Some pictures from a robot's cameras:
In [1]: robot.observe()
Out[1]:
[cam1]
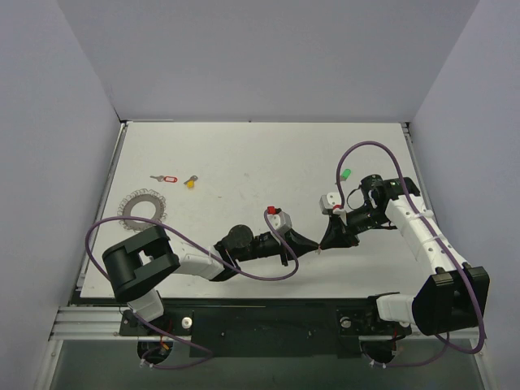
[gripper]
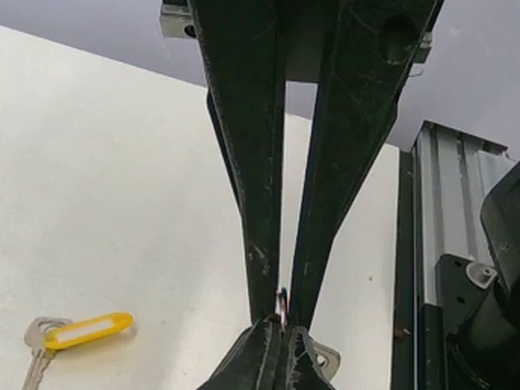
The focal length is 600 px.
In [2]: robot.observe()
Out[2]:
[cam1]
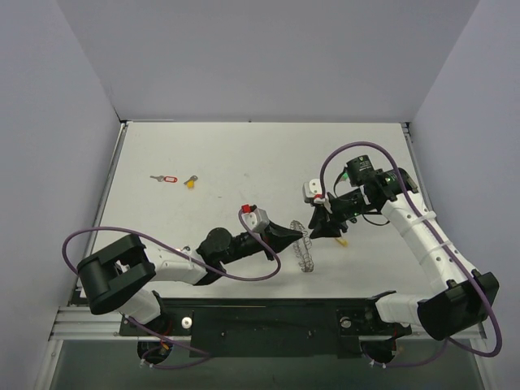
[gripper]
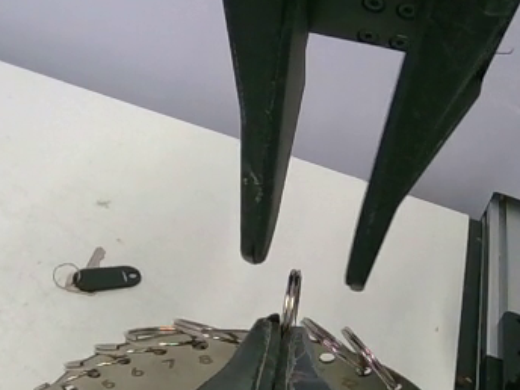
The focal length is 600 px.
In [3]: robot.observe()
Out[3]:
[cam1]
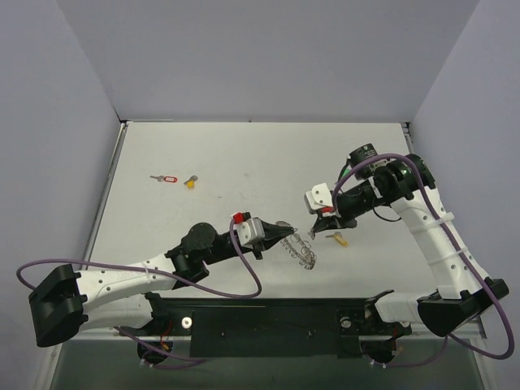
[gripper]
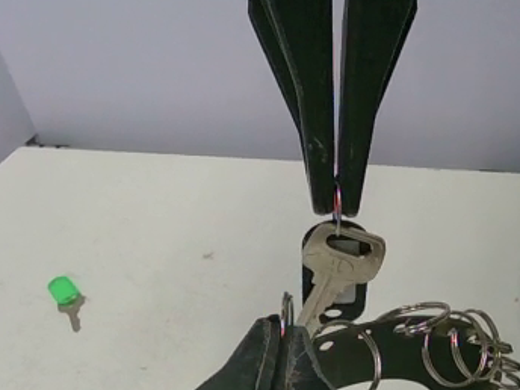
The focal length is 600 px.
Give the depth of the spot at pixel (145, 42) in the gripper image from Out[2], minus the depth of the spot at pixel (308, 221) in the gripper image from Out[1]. 56.2 cm
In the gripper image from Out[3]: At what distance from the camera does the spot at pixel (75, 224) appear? 69.4 cm
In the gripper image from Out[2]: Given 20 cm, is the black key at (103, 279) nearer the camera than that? No
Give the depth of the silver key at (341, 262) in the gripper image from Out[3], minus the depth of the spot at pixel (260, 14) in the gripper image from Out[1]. 5.4 cm
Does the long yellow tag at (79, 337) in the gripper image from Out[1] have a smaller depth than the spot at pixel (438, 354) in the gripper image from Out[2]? Yes
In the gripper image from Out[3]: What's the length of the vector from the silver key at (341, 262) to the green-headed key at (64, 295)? 47.1 cm
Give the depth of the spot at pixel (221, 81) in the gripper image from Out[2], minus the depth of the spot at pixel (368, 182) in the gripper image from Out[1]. 17.1 cm
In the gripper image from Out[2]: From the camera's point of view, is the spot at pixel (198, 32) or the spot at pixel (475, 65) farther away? The spot at pixel (198, 32)
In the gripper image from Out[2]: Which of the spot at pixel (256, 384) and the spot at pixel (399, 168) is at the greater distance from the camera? The spot at pixel (399, 168)
